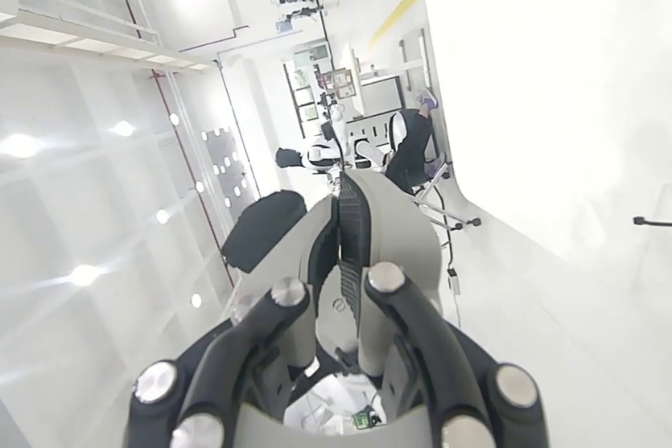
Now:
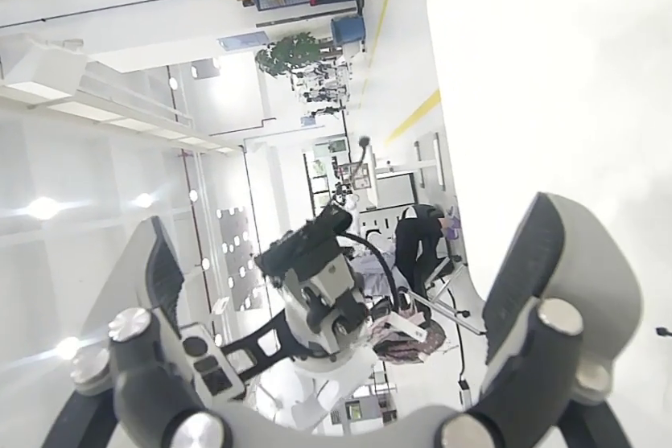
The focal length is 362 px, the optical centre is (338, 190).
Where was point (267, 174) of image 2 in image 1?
[248, 89]
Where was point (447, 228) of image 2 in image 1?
[434, 129]
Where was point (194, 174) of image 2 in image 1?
[170, 95]
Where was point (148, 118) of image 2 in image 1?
[107, 37]
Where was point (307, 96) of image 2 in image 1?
out of view
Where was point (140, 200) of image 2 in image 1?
[119, 128]
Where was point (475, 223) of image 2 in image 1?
[461, 125]
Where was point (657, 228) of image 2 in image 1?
[647, 117]
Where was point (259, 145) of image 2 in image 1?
[235, 58]
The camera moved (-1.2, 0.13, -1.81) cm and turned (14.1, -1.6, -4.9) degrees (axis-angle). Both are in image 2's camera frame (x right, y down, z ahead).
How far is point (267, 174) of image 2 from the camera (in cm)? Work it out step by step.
Same point in image 1: (248, 89)
Lens distortion: small
Corrected for the turn = (248, 89) rotated by (-14.1, 1.6, 4.9) degrees = (267, 174)
Shift in x = 267 - 267 = 0 px, too small to triangulate
Depth by eye ≈ 728.4 cm
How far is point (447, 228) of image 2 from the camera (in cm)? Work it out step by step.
Same point in image 1: (434, 129)
Lens distortion: small
Corrected for the turn = (434, 129) rotated by (-14.1, 1.6, 4.9) degrees = (445, 227)
Shift in x = 445 - 447 = -2 px, too small to triangulate
Depth by eye ≈ 287.1 cm
